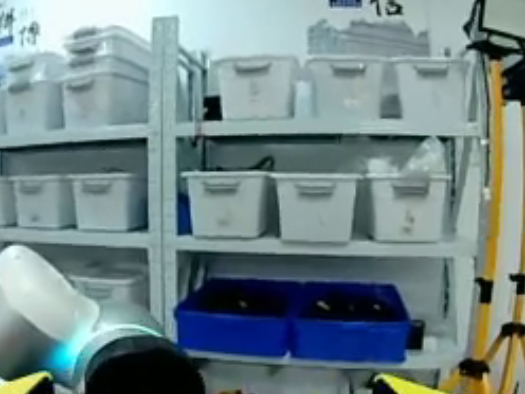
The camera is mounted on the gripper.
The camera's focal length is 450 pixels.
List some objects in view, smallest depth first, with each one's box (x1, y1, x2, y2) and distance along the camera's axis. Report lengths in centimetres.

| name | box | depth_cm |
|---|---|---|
| white storage bin | [392, 57, 468, 131] | 137.9 |
| white storage bin | [368, 174, 451, 241] | 139.2 |
| white storage bin | [273, 174, 360, 244] | 143.6 |
| blue storage bin | [292, 284, 411, 362] | 147.7 |
| white storage bin | [307, 57, 385, 121] | 148.1 |
| white storage bin | [212, 55, 298, 119] | 151.8 |
| white storage bin | [184, 172, 269, 237] | 154.2 |
| blue storage bin | [176, 277, 303, 358] | 159.2 |
| white storage bin | [61, 57, 148, 129] | 167.5 |
| white storage bin | [70, 172, 148, 231] | 173.9 |
| white storage bin | [66, 265, 148, 307] | 174.7 |
| white storage bin | [13, 176, 74, 229] | 182.9 |

